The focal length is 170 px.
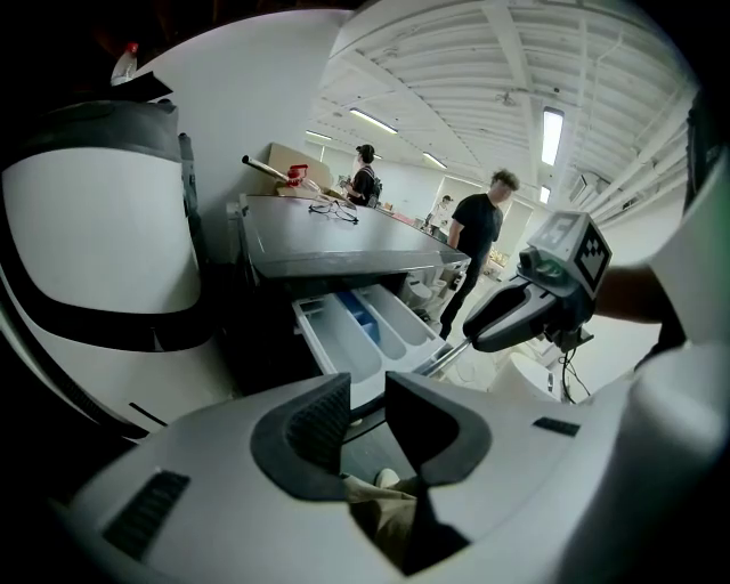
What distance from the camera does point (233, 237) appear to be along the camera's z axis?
83.2 cm

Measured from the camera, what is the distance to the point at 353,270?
0.704ft

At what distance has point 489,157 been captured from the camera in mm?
2919

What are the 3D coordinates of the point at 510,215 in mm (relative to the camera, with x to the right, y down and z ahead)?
(4615, -2431, 4265)

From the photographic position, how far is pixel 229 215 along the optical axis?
30.67 inches

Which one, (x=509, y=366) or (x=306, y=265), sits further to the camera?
(x=509, y=366)

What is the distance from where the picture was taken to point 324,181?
135.6 cm

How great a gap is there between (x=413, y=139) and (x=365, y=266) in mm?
5449

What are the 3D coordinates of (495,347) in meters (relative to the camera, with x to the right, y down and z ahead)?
(0.137, 0.059, 0.151)

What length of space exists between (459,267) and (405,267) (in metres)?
0.27

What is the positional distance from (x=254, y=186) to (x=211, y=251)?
64.5cm

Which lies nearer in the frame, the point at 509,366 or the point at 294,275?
the point at 294,275

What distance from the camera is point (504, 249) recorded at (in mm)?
4591

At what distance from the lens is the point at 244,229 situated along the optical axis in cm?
23.3

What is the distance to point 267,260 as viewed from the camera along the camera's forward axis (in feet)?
0.59

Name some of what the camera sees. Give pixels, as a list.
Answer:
- blue insert [361,315]
- detergent drawer [349,337]

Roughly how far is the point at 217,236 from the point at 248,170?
1.908ft
